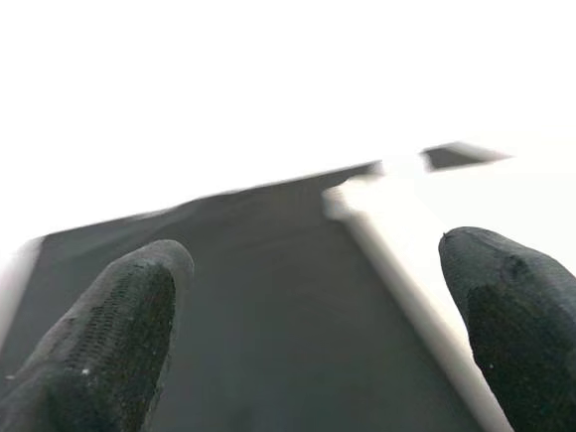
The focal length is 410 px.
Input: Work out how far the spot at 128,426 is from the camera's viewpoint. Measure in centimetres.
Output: ~6.6 centimetres.
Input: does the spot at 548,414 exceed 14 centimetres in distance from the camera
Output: No.
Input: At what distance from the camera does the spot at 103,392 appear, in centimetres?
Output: ~6.0 centimetres.
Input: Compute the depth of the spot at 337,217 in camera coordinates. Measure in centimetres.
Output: ~52.4 centimetres.
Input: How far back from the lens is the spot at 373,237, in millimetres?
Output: ~475 millimetres.
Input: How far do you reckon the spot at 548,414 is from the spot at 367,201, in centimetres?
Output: ~50.0 centimetres.
